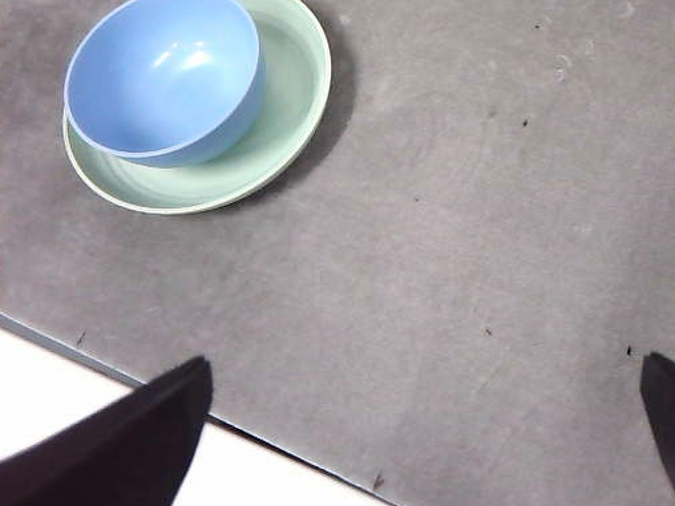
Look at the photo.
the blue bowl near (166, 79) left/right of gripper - left
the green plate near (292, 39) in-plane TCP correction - left 10.1 centimeters; up 4.3 centimeters
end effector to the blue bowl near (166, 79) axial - 35.7 centimeters
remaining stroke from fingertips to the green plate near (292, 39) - 37.0 centimeters
